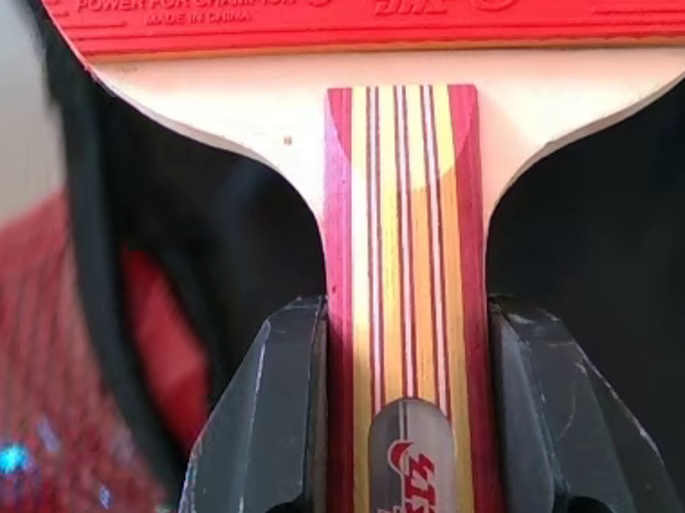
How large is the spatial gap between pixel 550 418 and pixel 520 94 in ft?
0.200

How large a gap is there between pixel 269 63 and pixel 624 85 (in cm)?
6.2

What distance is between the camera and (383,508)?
3.99 inches

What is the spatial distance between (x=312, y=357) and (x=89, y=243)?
0.091 m

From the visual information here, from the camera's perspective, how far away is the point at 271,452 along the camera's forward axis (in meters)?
0.082

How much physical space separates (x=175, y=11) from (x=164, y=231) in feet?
0.179

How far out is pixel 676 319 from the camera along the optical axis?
0.151 metres

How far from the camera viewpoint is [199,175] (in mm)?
167

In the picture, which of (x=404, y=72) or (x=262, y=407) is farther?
(x=404, y=72)

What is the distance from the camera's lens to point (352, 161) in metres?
0.117

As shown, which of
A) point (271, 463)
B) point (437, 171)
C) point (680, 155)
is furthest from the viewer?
point (680, 155)

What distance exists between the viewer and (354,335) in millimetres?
110

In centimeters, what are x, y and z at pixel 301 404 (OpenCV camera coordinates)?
(-0.5, 1.9, 8.8)

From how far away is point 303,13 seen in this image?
5.02 inches

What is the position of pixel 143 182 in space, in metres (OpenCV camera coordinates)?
(-0.047, -0.017, 0.170)

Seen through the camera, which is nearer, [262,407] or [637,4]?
[262,407]

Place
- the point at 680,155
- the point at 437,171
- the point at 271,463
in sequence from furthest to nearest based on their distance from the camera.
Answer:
the point at 680,155 → the point at 437,171 → the point at 271,463

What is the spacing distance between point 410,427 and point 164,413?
0.230ft

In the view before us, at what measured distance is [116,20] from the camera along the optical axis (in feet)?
0.421

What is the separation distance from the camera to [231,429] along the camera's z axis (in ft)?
0.285

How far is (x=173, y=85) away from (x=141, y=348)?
0.062 metres

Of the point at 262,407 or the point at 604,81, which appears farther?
the point at 604,81

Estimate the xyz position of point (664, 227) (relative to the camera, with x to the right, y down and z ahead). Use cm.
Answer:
(7.2, -0.6, 15.8)
